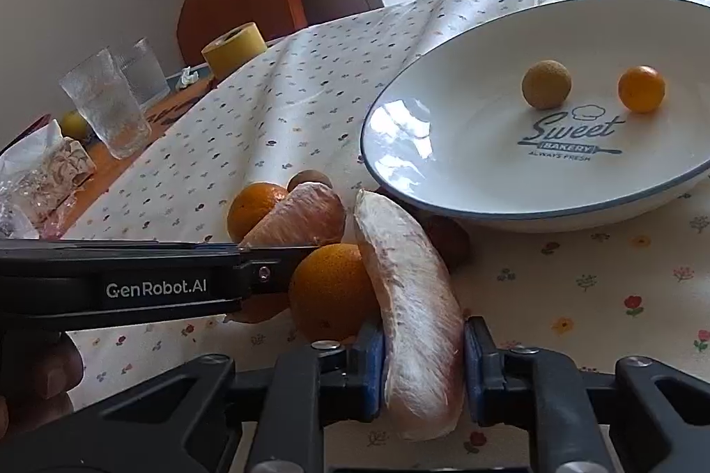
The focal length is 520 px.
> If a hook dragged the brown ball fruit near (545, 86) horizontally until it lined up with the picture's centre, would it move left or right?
left
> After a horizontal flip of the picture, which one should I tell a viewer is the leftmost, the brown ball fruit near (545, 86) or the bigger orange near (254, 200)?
the brown ball fruit
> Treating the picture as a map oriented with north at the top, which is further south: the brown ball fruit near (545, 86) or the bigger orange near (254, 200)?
the bigger orange
